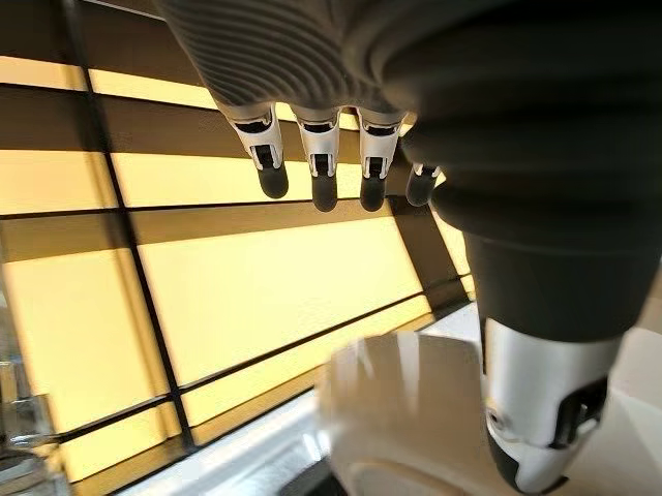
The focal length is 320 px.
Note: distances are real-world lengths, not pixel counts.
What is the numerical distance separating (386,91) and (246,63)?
0.037 metres

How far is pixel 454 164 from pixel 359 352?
163 millimetres

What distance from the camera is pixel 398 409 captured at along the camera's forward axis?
0.572ft

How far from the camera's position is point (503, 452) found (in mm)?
102

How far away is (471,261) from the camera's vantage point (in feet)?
0.253

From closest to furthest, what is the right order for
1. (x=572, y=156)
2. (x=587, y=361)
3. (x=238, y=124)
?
(x=572, y=156), (x=587, y=361), (x=238, y=124)

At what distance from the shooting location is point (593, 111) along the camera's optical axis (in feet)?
0.156

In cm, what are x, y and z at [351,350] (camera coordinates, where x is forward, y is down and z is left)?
(21.2, 5.6, -0.8)

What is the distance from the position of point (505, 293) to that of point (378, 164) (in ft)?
0.359

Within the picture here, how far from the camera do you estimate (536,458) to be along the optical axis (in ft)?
0.294

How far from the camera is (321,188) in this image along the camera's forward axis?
178 mm

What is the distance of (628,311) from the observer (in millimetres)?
65

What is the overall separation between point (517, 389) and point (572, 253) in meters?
0.041

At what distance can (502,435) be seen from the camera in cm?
9.2

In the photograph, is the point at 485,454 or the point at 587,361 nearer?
the point at 587,361

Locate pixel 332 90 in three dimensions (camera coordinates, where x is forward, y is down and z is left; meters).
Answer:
(0.082, -0.044, 0.001)

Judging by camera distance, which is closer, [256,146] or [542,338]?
[542,338]

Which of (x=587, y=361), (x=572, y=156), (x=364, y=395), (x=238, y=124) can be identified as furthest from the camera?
(x=364, y=395)

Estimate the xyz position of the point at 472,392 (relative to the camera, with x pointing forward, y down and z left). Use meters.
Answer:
(0.163, 0.063, -0.067)

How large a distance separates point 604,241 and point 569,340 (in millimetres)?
25

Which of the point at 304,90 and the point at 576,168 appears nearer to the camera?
the point at 576,168

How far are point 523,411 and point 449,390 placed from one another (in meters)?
0.087

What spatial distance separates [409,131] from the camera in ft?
0.218
